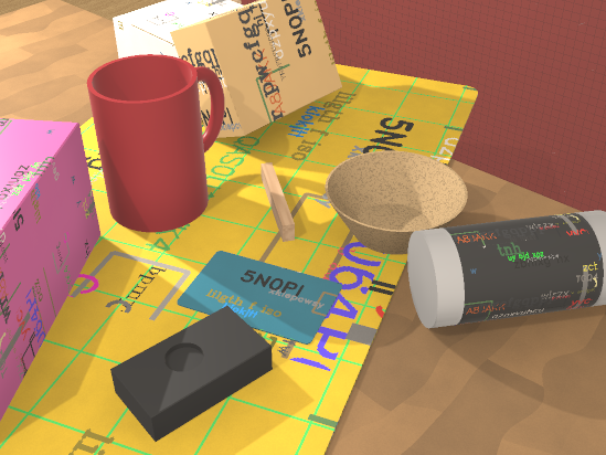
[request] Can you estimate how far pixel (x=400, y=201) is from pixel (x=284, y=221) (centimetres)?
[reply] 8.7
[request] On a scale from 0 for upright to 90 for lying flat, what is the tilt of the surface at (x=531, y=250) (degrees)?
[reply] 61
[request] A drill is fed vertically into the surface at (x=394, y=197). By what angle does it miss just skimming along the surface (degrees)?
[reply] 31
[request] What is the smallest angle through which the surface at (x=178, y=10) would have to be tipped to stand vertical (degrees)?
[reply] 90
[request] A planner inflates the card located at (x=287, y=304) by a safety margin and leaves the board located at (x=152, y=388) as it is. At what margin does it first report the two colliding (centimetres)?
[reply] 0.5
